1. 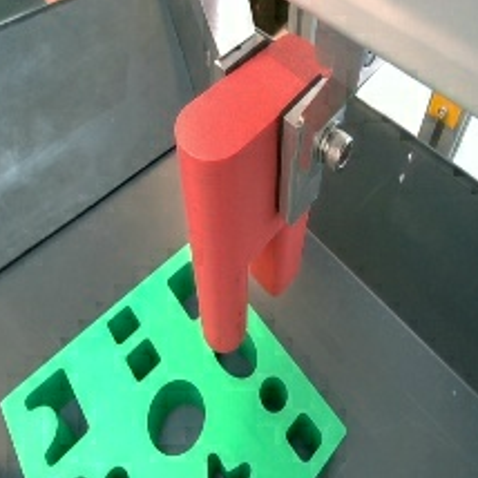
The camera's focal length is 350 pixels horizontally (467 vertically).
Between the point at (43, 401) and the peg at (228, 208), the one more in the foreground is the peg at (228, 208).
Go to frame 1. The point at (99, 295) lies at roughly 44.7cm from the camera.
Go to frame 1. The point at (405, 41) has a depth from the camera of 6.9cm.
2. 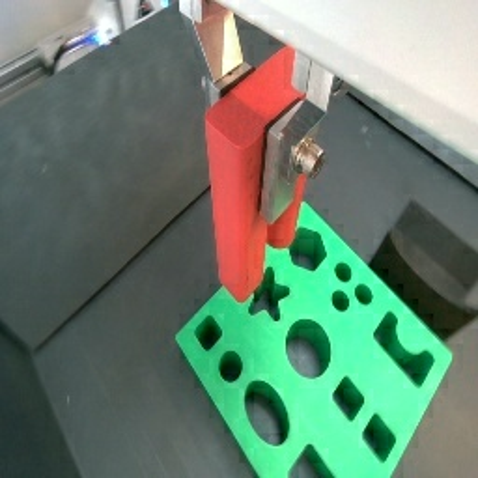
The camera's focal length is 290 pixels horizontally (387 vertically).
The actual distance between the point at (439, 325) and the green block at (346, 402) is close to 15.5cm.
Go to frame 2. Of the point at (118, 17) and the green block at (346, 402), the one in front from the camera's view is the green block at (346, 402).
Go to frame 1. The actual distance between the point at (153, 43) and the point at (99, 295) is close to 30.8cm.
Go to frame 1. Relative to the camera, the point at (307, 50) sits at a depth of 13.0cm.
